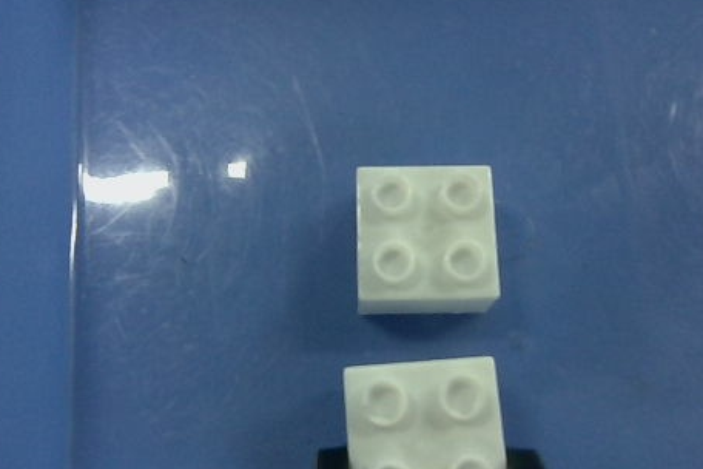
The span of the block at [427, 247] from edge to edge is 3.1 cm.
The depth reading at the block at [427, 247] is 16.3 cm.
